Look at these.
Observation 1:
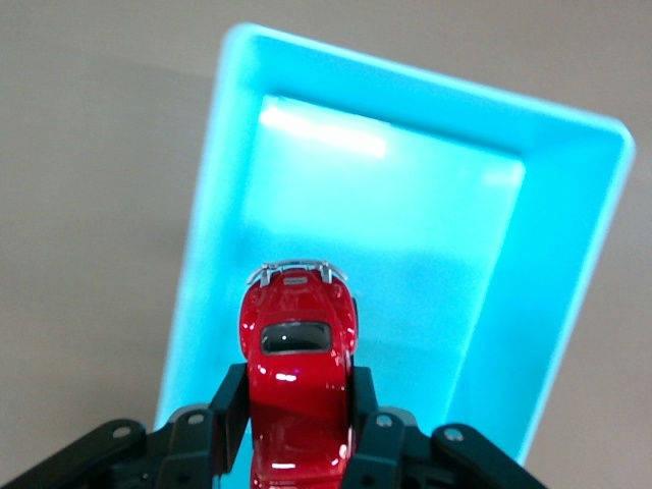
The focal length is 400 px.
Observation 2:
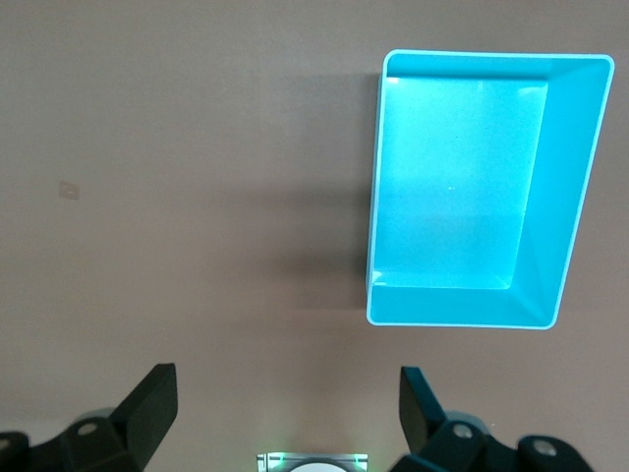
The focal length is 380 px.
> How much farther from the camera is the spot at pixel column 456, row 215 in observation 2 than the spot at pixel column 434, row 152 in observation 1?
0.216 m
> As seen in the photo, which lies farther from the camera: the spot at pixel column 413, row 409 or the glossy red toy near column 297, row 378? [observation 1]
The spot at pixel column 413, row 409
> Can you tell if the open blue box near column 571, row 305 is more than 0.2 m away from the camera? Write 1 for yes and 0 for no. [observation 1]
1
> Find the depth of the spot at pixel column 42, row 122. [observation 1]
0.309 m
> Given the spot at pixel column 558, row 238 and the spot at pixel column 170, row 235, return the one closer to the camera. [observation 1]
The spot at pixel column 558, row 238
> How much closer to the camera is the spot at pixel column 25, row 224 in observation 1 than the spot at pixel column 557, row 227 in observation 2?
0.150 m
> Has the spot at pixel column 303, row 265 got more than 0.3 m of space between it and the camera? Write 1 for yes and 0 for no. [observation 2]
1
